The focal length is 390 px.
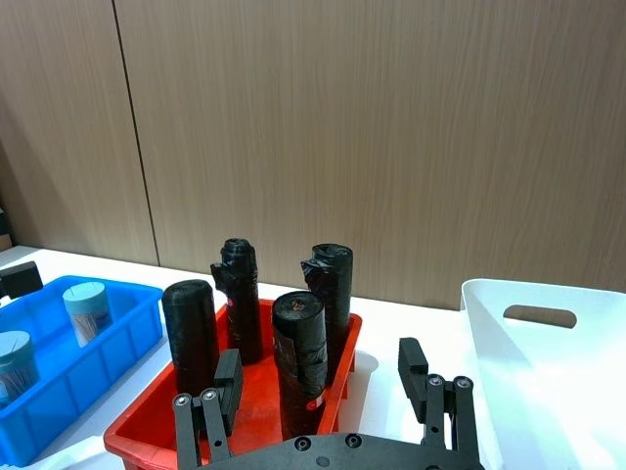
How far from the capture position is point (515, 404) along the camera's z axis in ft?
1.391

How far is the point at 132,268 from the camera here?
2.514ft

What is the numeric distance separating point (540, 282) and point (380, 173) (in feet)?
0.911

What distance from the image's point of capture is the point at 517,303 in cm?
45.4

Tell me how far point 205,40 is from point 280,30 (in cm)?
12.3

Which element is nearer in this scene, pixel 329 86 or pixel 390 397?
pixel 390 397

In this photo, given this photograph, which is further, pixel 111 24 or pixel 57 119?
pixel 57 119

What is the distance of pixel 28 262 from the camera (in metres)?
0.235

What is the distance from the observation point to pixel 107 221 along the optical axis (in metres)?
0.775

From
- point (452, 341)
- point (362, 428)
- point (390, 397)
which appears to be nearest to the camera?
point (362, 428)

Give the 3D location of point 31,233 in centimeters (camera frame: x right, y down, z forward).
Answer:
(-62.7, -0.5, 85.7)

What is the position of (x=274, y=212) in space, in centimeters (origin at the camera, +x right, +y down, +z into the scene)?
(-6.2, -3.8, 65.0)

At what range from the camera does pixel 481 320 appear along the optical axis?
18.38 inches

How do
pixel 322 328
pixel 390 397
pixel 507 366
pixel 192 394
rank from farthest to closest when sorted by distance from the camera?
pixel 507 366 → pixel 390 397 → pixel 192 394 → pixel 322 328

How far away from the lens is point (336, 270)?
40.6 centimetres

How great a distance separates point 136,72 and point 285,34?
27.3 centimetres

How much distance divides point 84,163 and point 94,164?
0.92 inches

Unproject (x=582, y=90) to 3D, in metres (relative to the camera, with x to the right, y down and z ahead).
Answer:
(0.321, -0.172, 0.451)

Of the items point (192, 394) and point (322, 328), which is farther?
point (192, 394)

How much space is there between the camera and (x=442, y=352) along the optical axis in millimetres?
515

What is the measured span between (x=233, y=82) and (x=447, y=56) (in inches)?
12.26

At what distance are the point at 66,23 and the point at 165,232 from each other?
387 mm

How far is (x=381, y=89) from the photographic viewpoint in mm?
524
